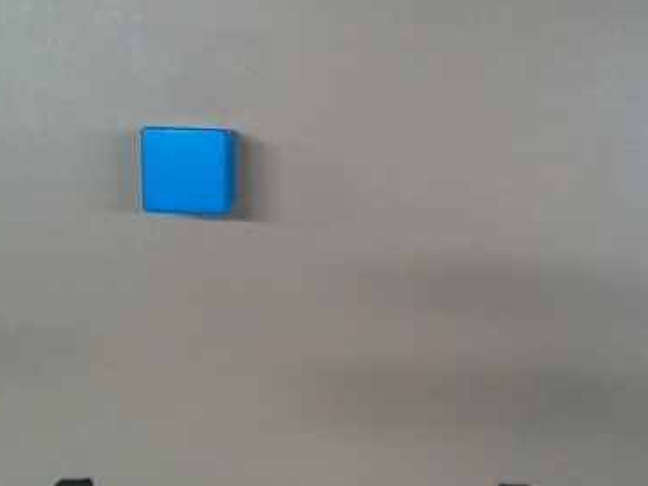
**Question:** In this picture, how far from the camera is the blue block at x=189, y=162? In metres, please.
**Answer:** 0.388 metres, roughly.

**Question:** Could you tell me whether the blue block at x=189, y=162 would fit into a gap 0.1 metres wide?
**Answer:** yes

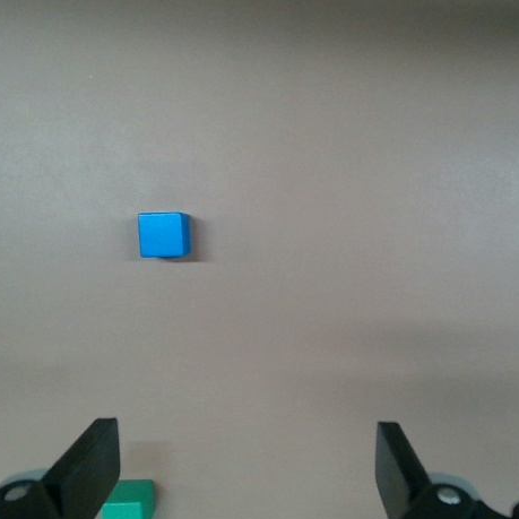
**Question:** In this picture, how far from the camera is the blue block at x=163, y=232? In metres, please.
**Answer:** 0.488 metres, roughly.

